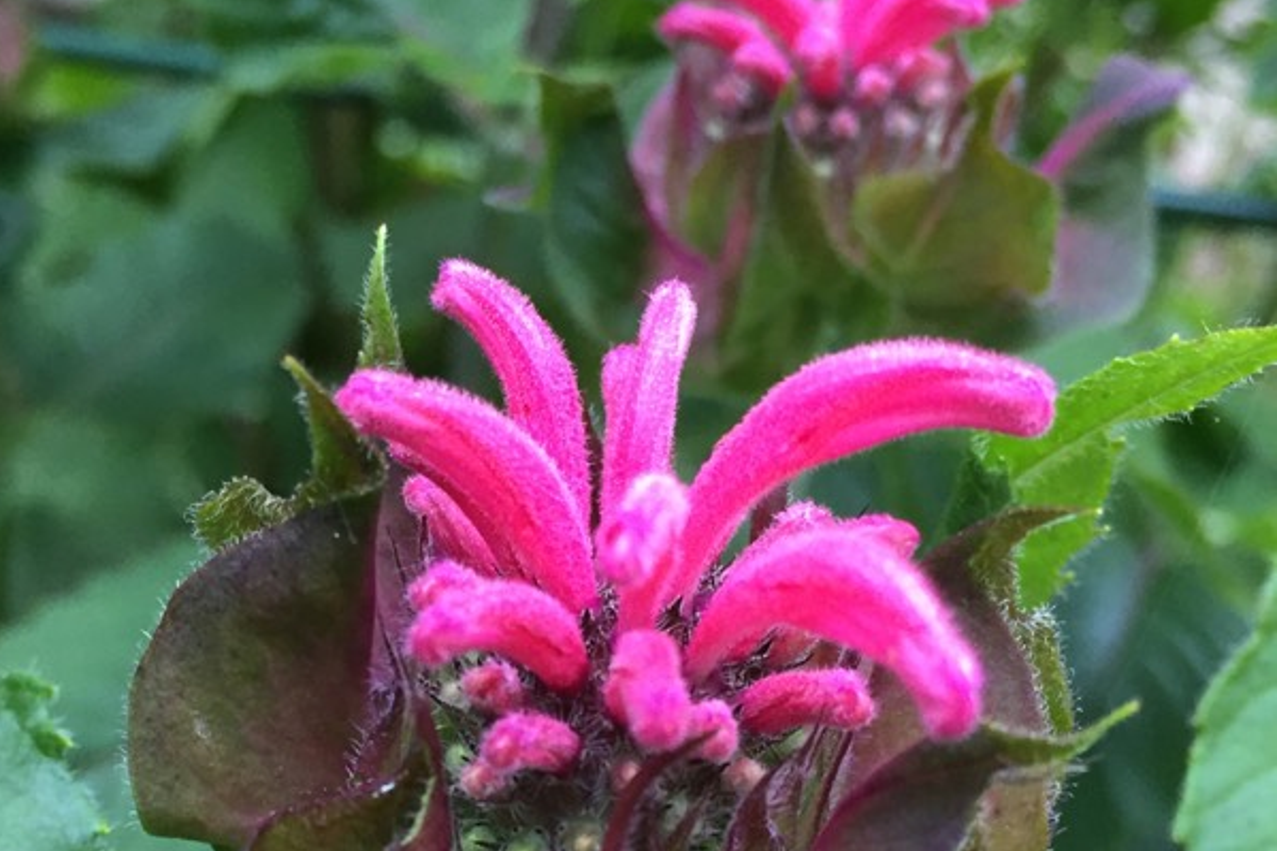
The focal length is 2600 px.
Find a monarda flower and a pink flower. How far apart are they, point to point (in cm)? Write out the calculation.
Monarda flower: at (623, 728), depth ≈ 15.8 cm
Pink flower: at (651, 559), depth ≈ 14.5 cm
Gap across the image ≈ 1.0 cm
Depth gap = 15.8 − 14.5 = 1.3 cm
Total distance = √(gap across the image² + depth gap²) = √(1.0² + 1.3²) = 1.6 cm
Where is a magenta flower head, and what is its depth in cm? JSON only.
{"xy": [849, 28], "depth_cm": 24.6}
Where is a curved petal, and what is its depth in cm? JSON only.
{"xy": [851, 425], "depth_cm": 16.1}
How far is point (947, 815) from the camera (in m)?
0.14
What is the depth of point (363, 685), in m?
0.15
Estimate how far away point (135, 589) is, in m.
0.28
